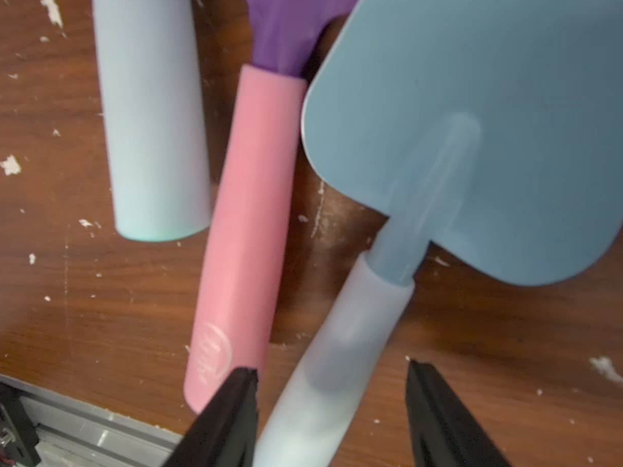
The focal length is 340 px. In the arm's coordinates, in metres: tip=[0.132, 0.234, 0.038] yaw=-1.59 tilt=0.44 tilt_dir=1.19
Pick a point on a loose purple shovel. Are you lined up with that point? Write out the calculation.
Loose purple shovel: at (255, 211)
Spot straight below the gripper: (343, 370)
Offset right in the image ≈ -0.028 m
Offset up in the image ≈ 0.042 m
Image right, in the arm's axes = (cos(yaw), sin(yaw)) = (cos(-1.59), sin(-1.59)) = (-0.019, -1.000)
Image up, in the arm's axes = (-sin(yaw), cos(yaw)) = (1.000, -0.019)
Move = offset right × image right + offset up × image up = -0.028 × (-0.019, -1.000) + 0.042 × (1.000, -0.019) = (0.043, 0.027) m
Target = tip + move = (0.132, 0.234) + (0.043, 0.027) = (0.175, 0.261) m
Distance to move = √(0.043² + 0.027²) = 0.051 m
Lined up (within 0.02 m)? 0.051 ≥ 0.02, so no
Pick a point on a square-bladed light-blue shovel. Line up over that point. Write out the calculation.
Square-bladed light-blue shovel: at (530, 69)
Spot straight below the gripper: (343, 370)
Offset right in the image ≈ 0.035 m
Offset up in the image ≈ 0.079 m
Image right, in the arm's axes = (cos(yaw), sin(yaw)) = (cos(-1.59), sin(-1.59)) = (-0.019, -1.000)
Image up, in the arm's axes = (-sin(yaw), cos(yaw)) = (1.000, -0.019)
Move = offset right × image right + offset up × image up = 0.035 × (-0.019, -1.000) + 0.079 × (1.000, -0.019) = (0.078, -0.037) m
Target = tip + move = (0.132, 0.234) + (0.078, -0.037) = (0.210, 0.197) m
Distance to move = √(0.078² + (-0.037)²) = 0.086 m
Already lined up (within 0.02 m)? 0.086 ≥ 0.02, so no
